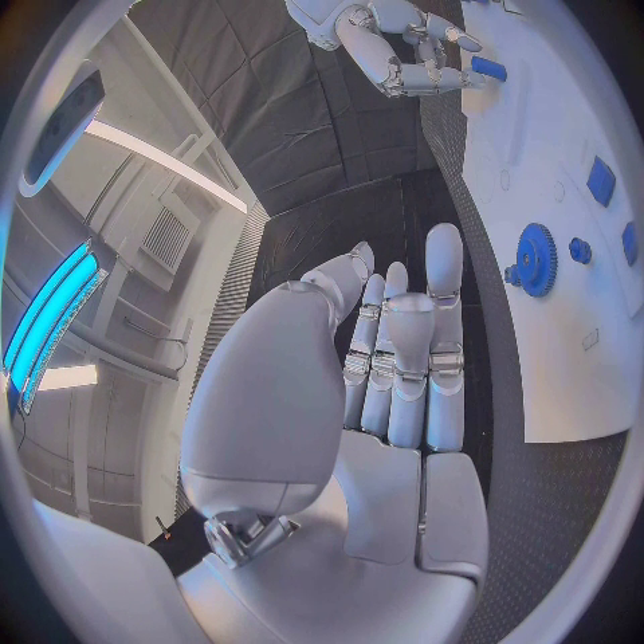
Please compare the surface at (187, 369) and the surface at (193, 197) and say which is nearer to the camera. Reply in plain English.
Between the surface at (187, 369) and the surface at (193, 197), the one that comes first in depth is the surface at (187, 369).

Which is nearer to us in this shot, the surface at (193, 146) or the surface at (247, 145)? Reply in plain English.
Comparing the surface at (193, 146) and the surface at (247, 145), the smaller distance from the camera belongs to the surface at (247, 145).

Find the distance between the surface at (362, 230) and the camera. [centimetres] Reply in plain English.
The range from the camera to the surface at (362, 230) is 91.2 cm.

